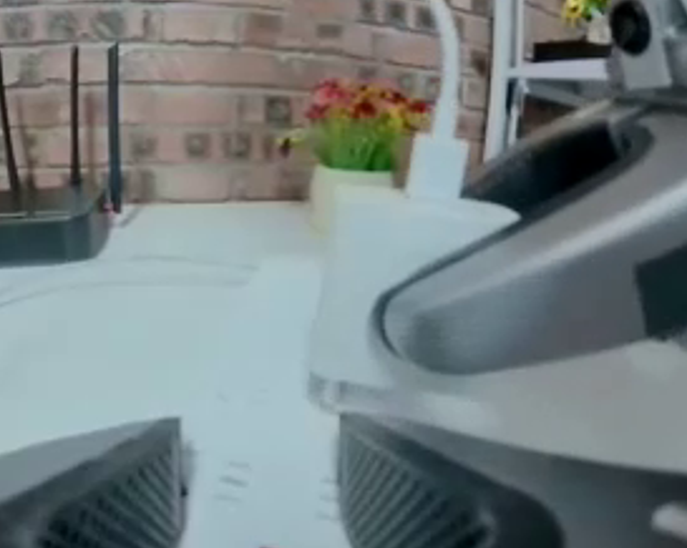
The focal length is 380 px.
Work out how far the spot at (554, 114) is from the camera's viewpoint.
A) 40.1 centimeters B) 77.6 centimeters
B) 77.6 centimeters

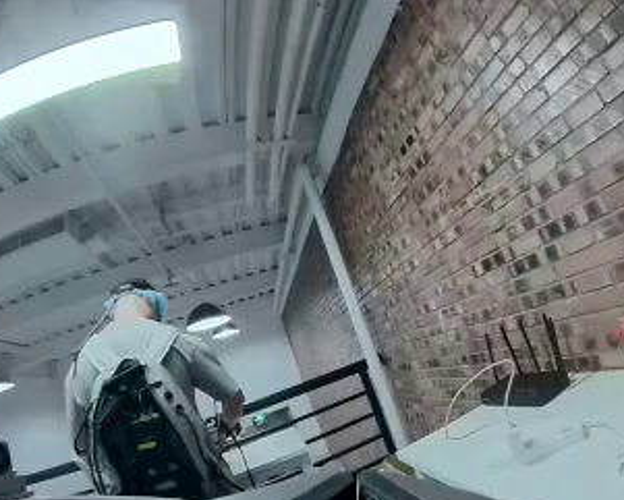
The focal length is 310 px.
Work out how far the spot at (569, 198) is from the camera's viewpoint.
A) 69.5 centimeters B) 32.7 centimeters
A) 69.5 centimeters

